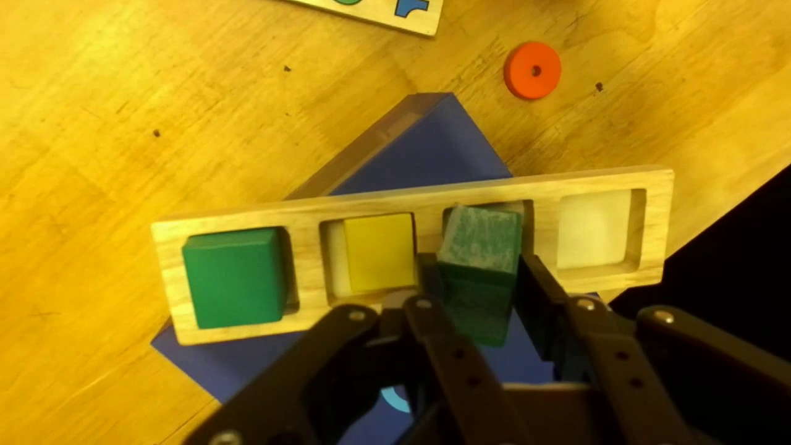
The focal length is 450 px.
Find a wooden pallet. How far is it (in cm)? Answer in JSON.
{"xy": [597, 212], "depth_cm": 18.9}
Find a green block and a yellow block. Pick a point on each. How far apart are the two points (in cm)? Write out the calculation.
Green block: pixel (232, 258), depth ≈ 16.0 cm
Yellow block: pixel (380, 240), depth ≈ 17.5 cm
Offset across the image ≈ 5.2 cm
Depth offset = 17.5 - 16.0 = 1.5 cm
Distance = √(offset across the image² + depth offset²) = √(5.2² + 1.5²) = 5.4 cm
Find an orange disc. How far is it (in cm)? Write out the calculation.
Pixel: (534, 60)
Edges: (504, 70), (560, 70)
Apparent span = 560 - 504 = 56 px
Physical span ≈ 3.8 cm
Distance from the camera = focal length · physical span / apparent span = 450 · 3.8 / 56 = 30.5 cm
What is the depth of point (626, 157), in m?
0.334
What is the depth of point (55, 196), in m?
0.290
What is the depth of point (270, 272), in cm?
16.3
